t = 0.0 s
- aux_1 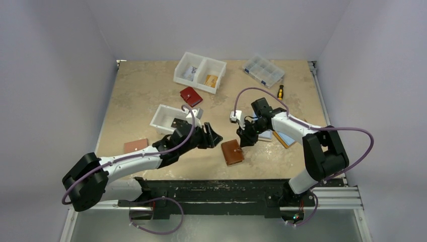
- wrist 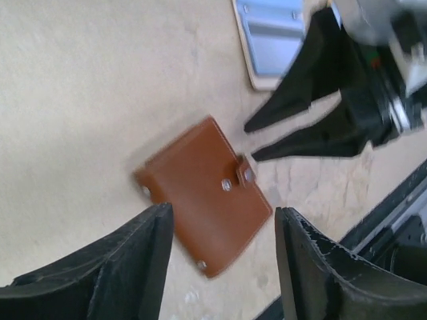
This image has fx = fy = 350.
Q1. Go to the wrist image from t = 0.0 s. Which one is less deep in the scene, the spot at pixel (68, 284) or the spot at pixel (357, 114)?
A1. The spot at pixel (68, 284).

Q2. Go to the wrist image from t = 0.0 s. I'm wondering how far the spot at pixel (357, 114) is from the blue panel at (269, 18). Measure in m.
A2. 0.217m.

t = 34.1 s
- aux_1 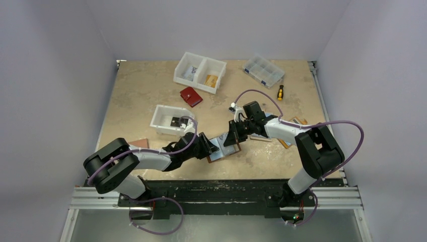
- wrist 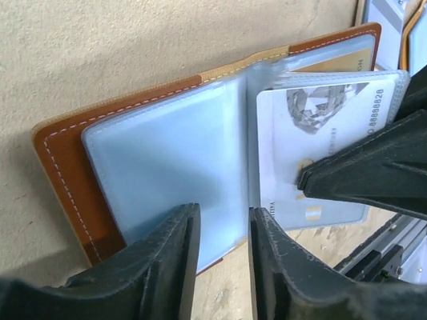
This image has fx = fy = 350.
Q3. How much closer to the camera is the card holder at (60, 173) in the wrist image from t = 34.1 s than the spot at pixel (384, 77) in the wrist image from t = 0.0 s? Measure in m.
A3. 0.057m.

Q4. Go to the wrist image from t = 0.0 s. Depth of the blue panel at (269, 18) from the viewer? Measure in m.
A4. 0.346m.

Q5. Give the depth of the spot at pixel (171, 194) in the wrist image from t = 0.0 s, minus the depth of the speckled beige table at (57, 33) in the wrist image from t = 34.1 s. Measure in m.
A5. 0.131m.

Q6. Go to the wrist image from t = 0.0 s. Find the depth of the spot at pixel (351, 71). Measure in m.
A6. 0.190m.

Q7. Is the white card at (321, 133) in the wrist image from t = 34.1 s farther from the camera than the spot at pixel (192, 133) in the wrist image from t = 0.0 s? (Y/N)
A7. N.

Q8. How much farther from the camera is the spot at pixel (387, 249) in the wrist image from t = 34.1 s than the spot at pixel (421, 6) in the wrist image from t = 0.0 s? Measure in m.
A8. 0.341m.

